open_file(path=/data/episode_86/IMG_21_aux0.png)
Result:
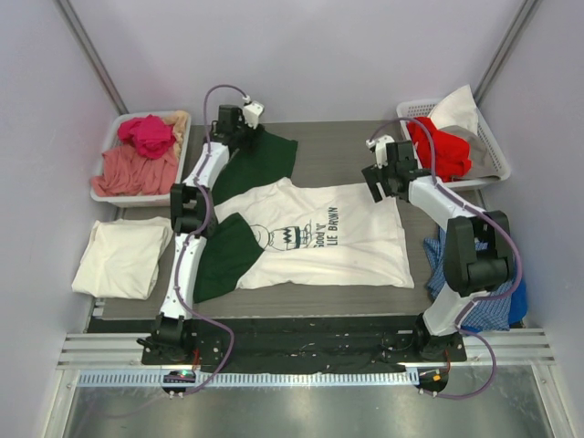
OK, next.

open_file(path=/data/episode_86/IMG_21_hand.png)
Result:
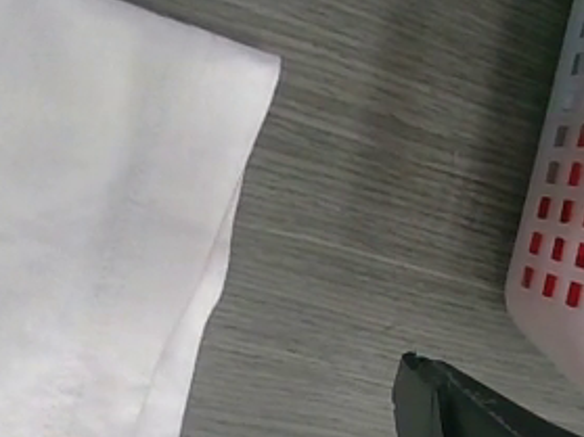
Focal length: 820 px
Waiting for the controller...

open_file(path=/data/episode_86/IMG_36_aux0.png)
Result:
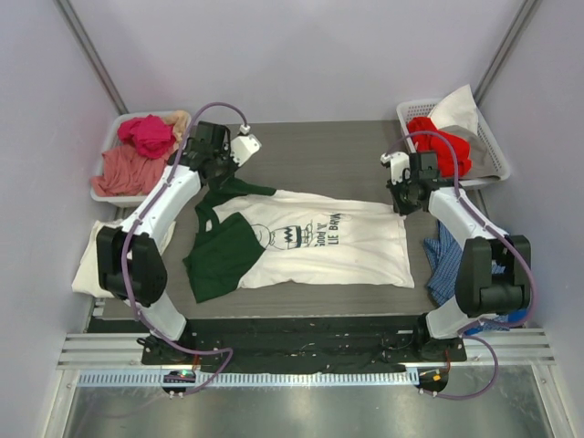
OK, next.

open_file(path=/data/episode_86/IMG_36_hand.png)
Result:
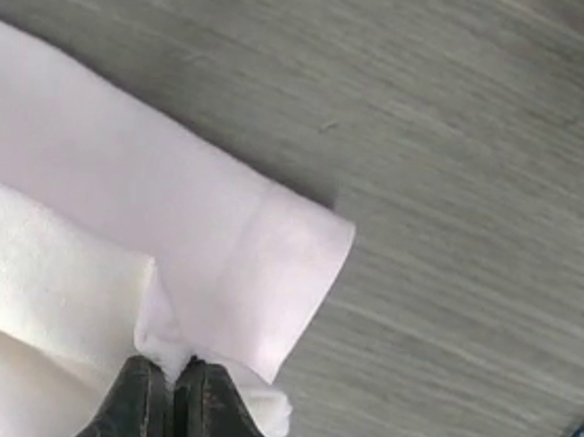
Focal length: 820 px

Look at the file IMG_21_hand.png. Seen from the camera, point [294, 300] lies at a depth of two hundred forty-five millimetres.
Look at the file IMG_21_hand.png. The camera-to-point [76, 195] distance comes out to two hundred fourteen millimetres.
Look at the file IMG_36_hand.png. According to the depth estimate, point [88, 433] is one hundred millimetres from the camera.
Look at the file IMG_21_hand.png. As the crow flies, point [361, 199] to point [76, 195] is eighty-five millimetres.
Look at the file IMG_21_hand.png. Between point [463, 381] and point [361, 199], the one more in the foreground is point [463, 381].
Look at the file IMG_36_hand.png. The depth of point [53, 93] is two hundred two millimetres.
